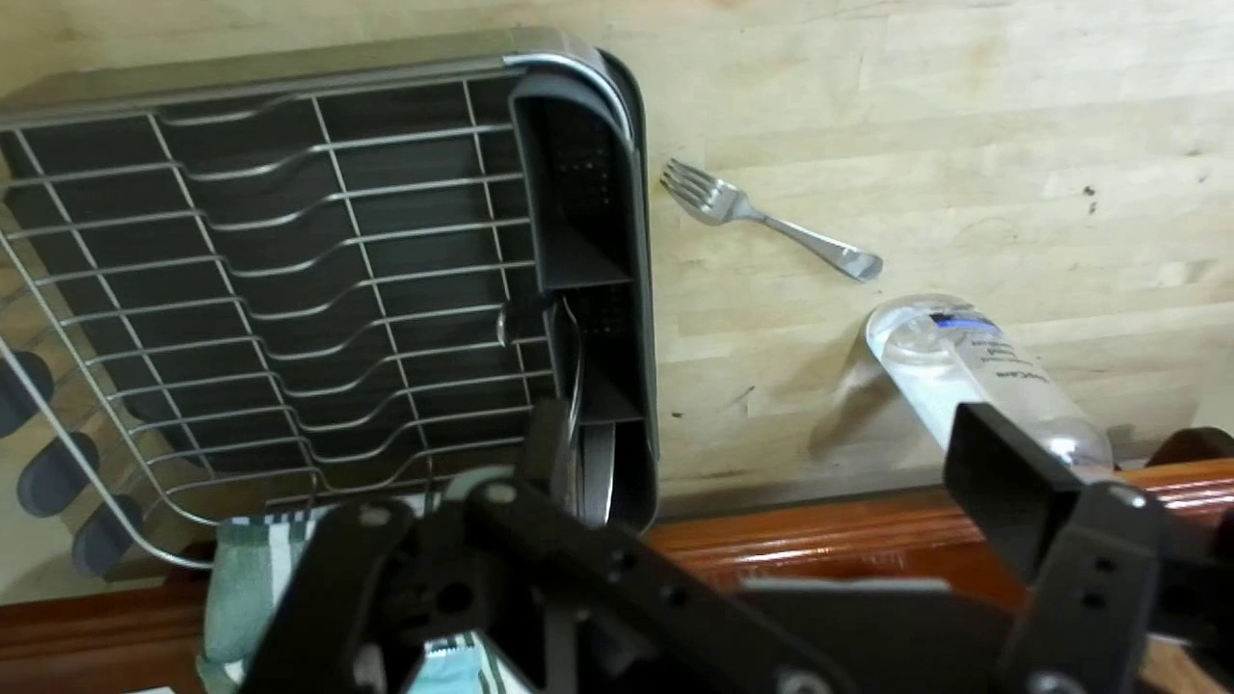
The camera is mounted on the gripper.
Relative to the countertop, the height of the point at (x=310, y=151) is 5.3 centimeters.
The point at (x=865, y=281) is 0.0 centimeters above the countertop.
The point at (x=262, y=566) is 14.1 centimeters above the countertop.
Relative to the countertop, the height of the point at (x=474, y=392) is 4.9 centimeters.
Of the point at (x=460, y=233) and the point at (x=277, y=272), the point at (x=460, y=233) is lower.
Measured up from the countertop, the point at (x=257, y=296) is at 5.7 centimeters.
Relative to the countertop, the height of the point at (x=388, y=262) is 4.8 centimeters.
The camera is 47.8 centimeters above the countertop.
